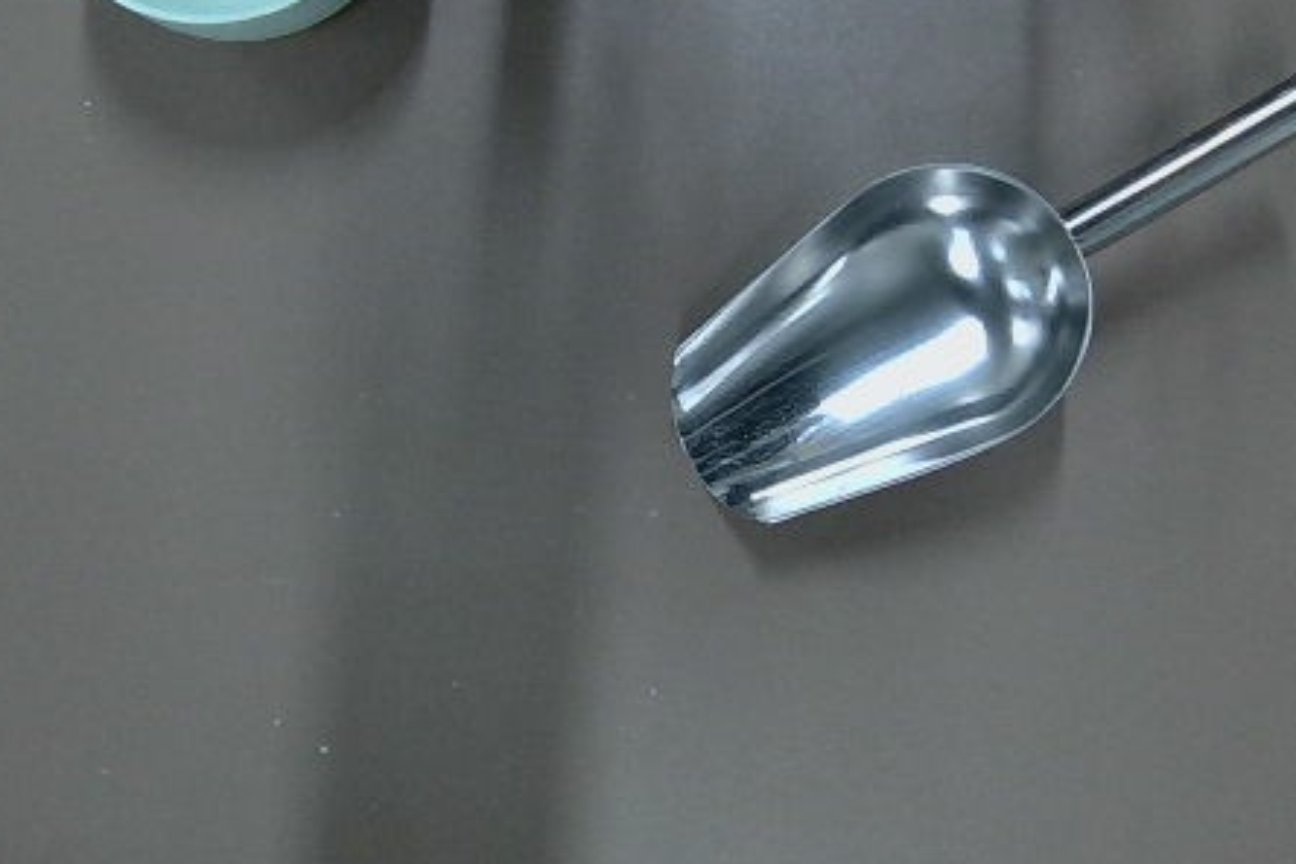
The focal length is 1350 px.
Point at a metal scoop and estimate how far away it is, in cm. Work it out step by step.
Position in the image: (918, 328)
Edges: (956, 165), (1067, 387)
Apparent size = √((1067 - 956)² + (387 - 165)²) = 248 px
True size ≈ 8.3 cm
Distance from the camera = focal length · true size / apparent size = 1350 · 8.3 / 248 = 45.2 cm
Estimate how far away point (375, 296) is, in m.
0.501
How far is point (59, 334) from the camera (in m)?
0.506
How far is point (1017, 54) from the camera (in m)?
0.500
